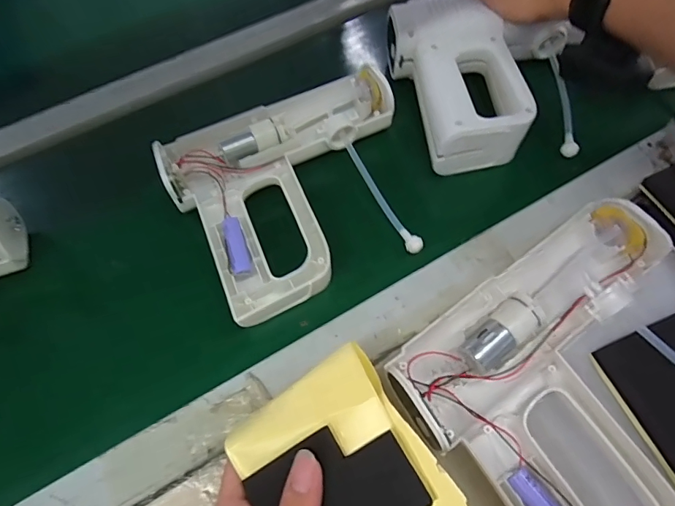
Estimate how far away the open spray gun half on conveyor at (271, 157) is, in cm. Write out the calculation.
Edges: (162, 183), (394, 99)
Physical size ≈ 21.2 cm
Apparent size = sqrt((394 - 162)^2 + (183 - 99)^2) = 247 px
Focal length ≈ 450 px
Distance = focal length * physical size / apparent size = 450 * 21.2 / 247 = 38.6 cm
